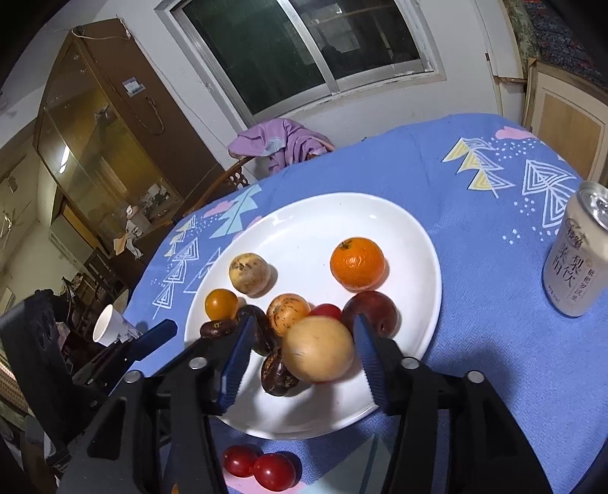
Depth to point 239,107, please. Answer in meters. The camera is 1.164 meters from point 239,107.
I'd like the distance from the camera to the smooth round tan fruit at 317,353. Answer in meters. The camera is 0.121 meters from the smooth round tan fruit at 317,353.
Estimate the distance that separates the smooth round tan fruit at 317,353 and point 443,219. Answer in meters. Roughly 0.192 meters in a straight line.
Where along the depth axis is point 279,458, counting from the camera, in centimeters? 12.1 centimeters, roughly.
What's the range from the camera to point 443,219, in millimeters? Approximately 214 millimeters.
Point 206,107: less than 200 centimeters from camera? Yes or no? yes
